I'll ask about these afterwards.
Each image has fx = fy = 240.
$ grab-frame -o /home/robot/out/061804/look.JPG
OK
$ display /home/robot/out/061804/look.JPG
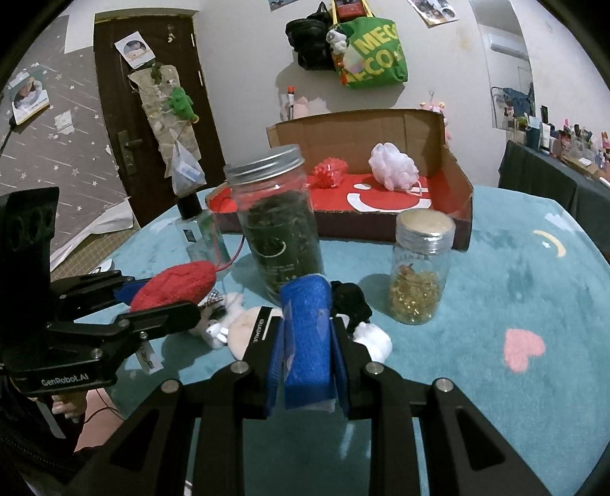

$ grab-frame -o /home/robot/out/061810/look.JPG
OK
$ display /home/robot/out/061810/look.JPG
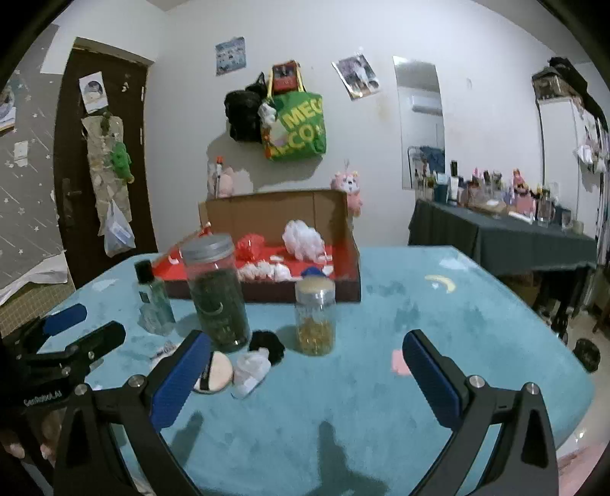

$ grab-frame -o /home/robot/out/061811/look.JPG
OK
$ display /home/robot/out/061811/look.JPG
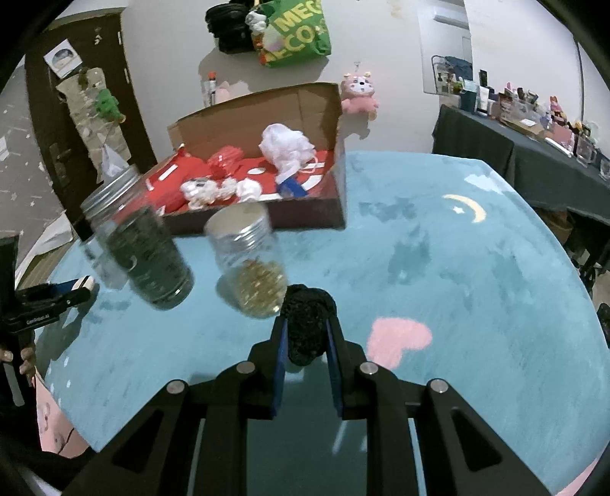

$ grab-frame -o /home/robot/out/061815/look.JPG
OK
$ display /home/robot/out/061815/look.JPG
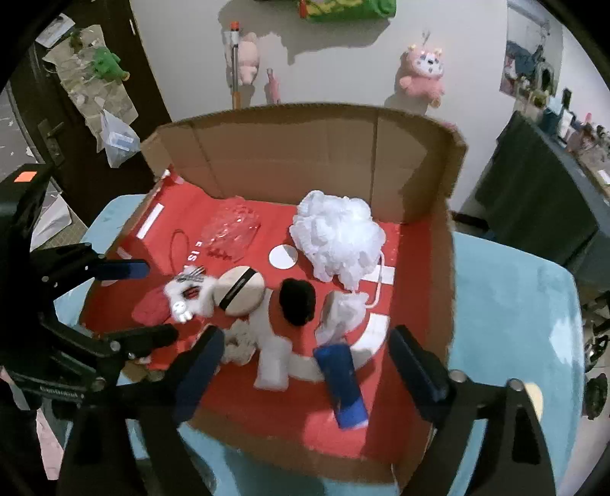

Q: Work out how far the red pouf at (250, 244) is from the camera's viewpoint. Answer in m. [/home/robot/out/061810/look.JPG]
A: 0.484 m
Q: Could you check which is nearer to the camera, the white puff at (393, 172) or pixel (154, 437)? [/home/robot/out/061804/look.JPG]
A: pixel (154, 437)
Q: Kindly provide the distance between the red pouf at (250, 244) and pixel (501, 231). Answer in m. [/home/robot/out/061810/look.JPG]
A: 0.858 m
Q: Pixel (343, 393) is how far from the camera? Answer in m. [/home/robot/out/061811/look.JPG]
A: 0.069 m
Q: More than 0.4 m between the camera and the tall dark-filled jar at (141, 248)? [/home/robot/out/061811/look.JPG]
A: no
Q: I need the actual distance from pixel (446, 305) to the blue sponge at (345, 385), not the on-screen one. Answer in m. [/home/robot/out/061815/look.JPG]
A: 0.098 m
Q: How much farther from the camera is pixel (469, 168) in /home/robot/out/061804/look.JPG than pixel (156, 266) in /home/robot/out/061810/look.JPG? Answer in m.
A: 0.585 m
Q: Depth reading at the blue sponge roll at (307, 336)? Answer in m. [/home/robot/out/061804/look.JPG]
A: 0.106 m
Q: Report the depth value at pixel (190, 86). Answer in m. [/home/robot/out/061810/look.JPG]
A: 1.083 m
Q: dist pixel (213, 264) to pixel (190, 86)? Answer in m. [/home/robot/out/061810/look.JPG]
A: 1.623 m
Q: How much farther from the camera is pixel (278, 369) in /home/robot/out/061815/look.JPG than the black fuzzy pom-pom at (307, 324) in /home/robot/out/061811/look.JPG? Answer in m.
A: 0.058 m
